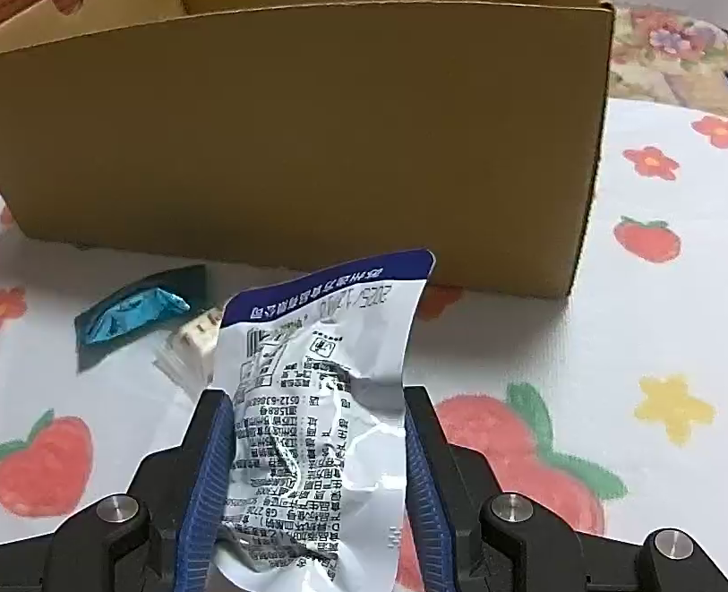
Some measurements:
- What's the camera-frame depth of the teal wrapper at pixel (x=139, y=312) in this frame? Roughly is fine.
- 22 cm.
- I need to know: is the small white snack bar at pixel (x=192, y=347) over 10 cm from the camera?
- Yes.
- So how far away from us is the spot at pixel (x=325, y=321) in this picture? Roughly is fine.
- 12 cm.
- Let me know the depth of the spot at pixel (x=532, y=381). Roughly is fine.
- 20 cm.
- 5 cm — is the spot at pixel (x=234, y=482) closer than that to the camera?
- No.
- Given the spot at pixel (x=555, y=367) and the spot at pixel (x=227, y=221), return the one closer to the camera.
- The spot at pixel (x=555, y=367).
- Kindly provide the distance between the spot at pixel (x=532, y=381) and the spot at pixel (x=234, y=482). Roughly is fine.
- 12 cm.
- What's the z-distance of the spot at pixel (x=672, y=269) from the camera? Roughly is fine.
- 23 cm.
